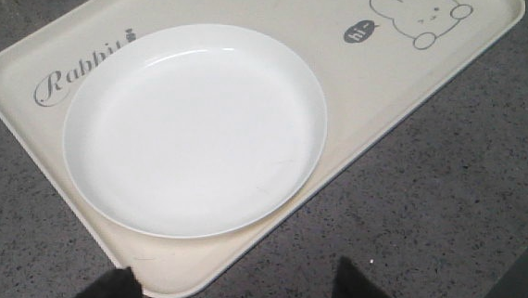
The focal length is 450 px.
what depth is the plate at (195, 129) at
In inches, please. About 13.2 inches from the camera.
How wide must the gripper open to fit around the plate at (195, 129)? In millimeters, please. It's about 183 millimeters across.
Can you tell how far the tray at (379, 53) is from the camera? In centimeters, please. I'd say 36.0 centimeters.
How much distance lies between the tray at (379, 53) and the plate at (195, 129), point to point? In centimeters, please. Best guess: 15.8 centimeters.
